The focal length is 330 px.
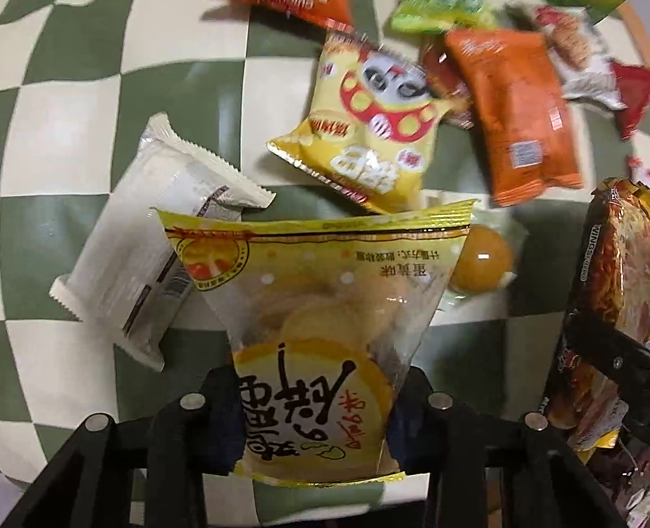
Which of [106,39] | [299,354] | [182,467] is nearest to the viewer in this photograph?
[182,467]

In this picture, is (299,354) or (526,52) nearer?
(299,354)

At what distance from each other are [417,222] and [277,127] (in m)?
0.119

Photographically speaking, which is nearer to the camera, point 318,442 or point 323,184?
point 318,442

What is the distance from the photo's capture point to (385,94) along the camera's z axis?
0.545ft

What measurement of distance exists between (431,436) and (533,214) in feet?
0.585

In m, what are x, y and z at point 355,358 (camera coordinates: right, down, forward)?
(0.008, 0.024, 0.082)

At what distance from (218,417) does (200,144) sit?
14.7 centimetres

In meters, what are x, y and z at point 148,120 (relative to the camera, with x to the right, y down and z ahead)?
(-0.107, -0.086, 0.165)

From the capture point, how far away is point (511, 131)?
169 millimetres

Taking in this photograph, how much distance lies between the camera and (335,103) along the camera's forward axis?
163 mm

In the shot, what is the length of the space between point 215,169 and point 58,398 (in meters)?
0.192

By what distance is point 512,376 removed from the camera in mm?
188

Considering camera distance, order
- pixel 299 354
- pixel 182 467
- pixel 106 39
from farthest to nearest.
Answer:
pixel 106 39
pixel 299 354
pixel 182 467

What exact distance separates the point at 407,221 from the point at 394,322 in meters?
0.027

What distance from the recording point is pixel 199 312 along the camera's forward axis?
0.171 m

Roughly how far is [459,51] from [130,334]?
9.91 inches

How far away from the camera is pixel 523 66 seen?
0.163 metres

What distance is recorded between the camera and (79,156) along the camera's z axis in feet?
0.515

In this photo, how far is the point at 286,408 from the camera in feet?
0.274

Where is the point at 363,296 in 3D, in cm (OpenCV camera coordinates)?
(1.0, 0.8, 8.5)

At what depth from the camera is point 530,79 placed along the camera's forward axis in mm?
164
